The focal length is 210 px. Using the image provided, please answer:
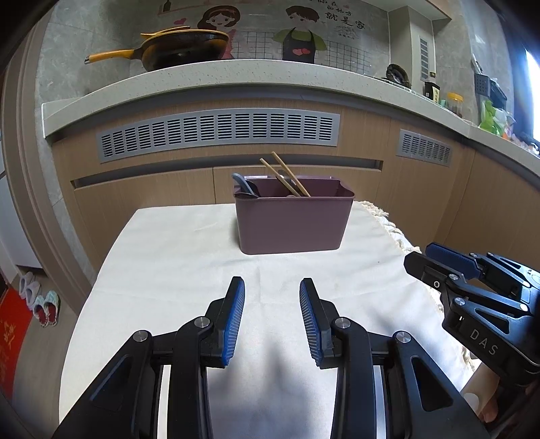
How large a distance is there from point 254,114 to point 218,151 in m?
0.113

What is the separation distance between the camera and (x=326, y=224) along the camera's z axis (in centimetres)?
32.5

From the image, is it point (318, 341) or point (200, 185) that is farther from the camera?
point (200, 185)

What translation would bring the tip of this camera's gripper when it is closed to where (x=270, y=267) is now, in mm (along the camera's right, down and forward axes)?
(0, 27, 188)

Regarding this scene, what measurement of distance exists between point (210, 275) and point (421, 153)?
0.652 metres

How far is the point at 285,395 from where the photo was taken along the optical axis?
6.27 inches

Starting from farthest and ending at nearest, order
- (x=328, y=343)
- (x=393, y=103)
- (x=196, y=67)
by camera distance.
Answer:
(x=393, y=103)
(x=196, y=67)
(x=328, y=343)

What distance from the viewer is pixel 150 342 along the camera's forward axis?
0.062m

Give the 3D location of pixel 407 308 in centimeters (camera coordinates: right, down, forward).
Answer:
(20.1, 11.8, 24.0)

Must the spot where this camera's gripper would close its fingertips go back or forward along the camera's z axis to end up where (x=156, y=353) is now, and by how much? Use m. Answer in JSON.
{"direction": "back", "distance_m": 0.070}

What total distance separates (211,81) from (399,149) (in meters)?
0.504

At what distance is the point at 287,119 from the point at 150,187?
357mm

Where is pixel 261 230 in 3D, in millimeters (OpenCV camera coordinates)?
(-15, 3, 317)

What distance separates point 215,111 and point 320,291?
39.3cm

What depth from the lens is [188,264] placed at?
0.314 metres

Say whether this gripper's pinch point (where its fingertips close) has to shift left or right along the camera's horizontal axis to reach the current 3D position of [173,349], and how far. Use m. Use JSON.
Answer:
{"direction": "left", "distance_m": 0.035}

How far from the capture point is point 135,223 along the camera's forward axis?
1.330 feet

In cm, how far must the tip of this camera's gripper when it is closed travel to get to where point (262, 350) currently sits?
12.7

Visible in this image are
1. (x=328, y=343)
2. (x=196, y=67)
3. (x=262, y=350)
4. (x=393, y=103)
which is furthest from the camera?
(x=393, y=103)

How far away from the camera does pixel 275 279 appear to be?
0.982 ft

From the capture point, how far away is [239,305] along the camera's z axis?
0.335 ft

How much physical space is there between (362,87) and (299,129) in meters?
0.183

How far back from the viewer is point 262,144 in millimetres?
430

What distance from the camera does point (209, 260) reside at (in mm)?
327

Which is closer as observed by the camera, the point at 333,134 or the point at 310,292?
the point at 310,292

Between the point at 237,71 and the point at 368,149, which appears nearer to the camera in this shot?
the point at 237,71

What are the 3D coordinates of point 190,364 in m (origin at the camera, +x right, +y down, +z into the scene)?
(-0.026, 0.044, 0.054)
